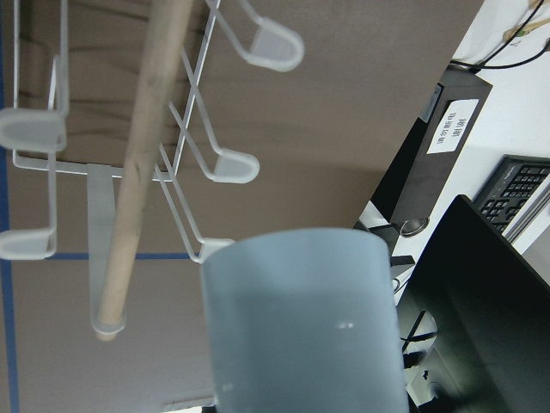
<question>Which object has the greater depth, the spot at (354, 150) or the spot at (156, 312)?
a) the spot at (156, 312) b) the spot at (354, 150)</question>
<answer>a</answer>
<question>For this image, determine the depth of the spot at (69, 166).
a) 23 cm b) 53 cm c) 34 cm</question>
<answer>c</answer>
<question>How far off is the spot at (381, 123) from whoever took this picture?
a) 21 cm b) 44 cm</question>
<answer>b</answer>
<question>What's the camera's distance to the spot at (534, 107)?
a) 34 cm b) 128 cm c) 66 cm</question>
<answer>c</answer>
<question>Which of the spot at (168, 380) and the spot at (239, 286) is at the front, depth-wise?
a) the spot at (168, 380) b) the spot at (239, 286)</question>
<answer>b</answer>
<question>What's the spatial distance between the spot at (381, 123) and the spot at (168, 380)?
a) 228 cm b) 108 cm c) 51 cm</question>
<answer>c</answer>
